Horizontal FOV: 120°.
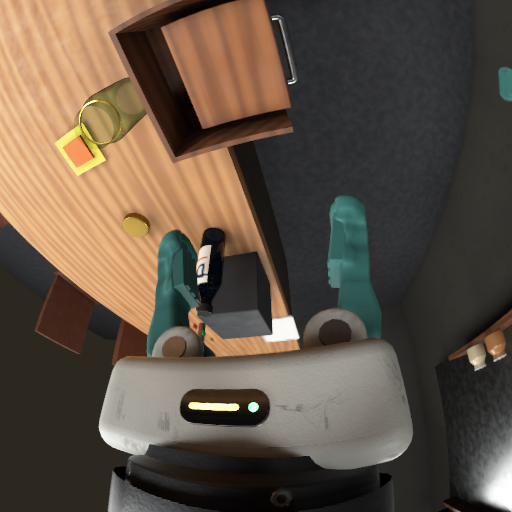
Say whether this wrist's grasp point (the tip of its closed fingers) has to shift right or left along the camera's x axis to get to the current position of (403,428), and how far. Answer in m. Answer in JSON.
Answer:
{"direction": "right", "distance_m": 0.025}

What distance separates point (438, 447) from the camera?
1.413m

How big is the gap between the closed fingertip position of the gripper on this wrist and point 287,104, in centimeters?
26.0

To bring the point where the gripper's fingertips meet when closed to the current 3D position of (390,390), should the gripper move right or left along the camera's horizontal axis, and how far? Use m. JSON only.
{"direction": "right", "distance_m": 0.023}

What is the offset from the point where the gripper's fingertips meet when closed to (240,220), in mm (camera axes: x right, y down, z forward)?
(-38, -71, 456)

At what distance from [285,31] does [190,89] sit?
0.495 ft

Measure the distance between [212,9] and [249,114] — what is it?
0.526ft

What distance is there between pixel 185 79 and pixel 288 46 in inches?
5.69

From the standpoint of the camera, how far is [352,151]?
121.2 cm

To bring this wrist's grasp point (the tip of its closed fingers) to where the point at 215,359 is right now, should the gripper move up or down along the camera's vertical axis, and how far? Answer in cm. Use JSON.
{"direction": "down", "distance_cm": 3.7}

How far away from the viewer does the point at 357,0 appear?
563mm

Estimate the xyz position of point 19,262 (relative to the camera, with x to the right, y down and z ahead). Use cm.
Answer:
(-289.8, 8.0, 198.8)

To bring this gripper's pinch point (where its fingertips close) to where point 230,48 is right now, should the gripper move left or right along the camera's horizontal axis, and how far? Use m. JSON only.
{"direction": "left", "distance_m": 0.033}

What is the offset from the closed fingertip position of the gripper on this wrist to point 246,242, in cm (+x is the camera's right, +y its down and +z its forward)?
(-2.6, -2.2, 51.9)

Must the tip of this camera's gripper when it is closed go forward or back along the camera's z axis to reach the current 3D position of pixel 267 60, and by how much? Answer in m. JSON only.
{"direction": "forward", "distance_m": 0.118}

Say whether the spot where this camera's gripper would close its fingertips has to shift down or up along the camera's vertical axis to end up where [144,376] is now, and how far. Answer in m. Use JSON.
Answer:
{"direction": "down", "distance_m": 0.043}

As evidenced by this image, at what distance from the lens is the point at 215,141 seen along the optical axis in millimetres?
321

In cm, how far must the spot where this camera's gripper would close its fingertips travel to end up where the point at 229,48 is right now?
26.8

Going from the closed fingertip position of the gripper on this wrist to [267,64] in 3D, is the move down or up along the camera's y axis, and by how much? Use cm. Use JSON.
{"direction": "up", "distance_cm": 23.1}

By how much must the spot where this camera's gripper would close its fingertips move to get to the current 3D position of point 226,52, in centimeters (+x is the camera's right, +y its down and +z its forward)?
(-3.8, -24.1, 10.7)
